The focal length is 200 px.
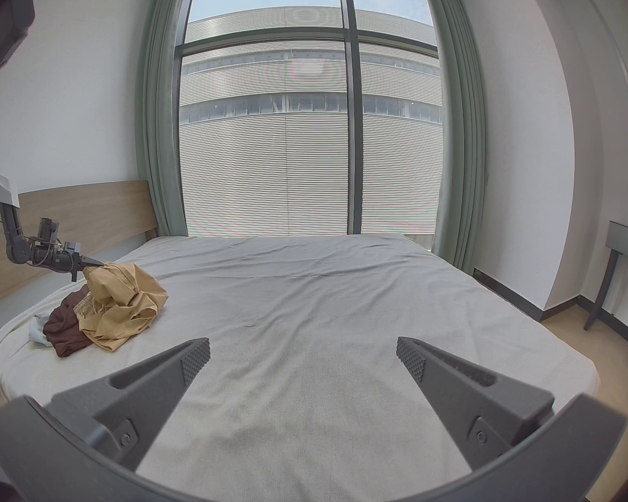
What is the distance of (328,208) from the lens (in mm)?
1579

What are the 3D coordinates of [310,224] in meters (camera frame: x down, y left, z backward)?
(-0.208, 0.029, -1.605)

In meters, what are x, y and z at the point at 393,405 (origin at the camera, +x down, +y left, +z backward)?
(0.284, -0.148, -0.308)

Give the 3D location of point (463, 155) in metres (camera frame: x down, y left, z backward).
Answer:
(-0.692, -1.135, -1.224)

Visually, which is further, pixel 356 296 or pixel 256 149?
pixel 256 149

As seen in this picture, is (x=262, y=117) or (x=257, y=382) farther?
(x=262, y=117)

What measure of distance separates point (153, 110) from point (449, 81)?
2.263m

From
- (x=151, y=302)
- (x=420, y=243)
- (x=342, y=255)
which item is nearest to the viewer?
(x=151, y=302)

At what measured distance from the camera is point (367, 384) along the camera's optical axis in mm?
361

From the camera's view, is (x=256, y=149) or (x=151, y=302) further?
(x=256, y=149)

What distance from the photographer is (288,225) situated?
5.216 feet

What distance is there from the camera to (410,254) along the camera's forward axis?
42.38 inches

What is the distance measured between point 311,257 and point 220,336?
632mm

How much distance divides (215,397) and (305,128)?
5.261 feet

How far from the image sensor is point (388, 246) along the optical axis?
119.4 cm

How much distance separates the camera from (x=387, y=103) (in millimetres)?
1239

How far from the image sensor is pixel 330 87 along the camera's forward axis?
127.7 cm

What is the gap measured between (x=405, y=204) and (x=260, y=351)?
145.3cm

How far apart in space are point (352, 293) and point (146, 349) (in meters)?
0.659

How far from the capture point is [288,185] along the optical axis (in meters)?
1.494

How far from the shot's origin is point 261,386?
36.1cm

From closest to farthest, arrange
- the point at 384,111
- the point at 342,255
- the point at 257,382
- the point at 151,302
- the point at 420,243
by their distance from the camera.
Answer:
the point at 257,382
the point at 151,302
the point at 342,255
the point at 384,111
the point at 420,243

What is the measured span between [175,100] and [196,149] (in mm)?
486
